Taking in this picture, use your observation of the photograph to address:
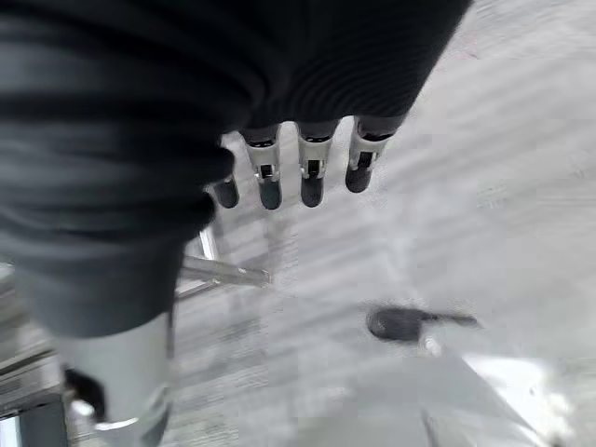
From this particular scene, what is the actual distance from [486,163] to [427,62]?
56.5 centimetres

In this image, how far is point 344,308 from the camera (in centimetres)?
58.6

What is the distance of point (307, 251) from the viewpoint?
0.620m

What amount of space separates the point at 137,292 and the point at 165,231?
15 mm

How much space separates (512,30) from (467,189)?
0.999ft

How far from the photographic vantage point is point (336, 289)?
59.4 cm

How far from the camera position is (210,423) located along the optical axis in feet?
2.240

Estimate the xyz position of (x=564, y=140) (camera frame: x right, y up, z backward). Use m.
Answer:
(0.475, 0.165, -0.490)

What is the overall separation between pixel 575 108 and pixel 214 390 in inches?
35.19

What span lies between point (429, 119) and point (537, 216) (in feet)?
0.819

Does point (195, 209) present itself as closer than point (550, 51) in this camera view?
Yes

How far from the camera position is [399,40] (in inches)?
2.36

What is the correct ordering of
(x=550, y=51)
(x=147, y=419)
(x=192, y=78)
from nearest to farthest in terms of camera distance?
(x=192, y=78) → (x=147, y=419) → (x=550, y=51)

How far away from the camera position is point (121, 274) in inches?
2.29

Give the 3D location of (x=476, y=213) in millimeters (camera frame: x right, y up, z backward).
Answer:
(342, 43, -520)

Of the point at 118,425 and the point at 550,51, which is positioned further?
the point at 550,51

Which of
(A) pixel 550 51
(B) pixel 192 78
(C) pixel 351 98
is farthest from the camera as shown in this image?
(A) pixel 550 51

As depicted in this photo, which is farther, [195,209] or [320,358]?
[320,358]

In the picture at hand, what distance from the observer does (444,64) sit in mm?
560

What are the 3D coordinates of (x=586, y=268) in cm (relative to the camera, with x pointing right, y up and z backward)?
(48.2, -4.9, -46.0)

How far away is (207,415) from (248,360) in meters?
0.175

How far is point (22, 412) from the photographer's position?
72.4 cm

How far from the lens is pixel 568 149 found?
0.487 meters
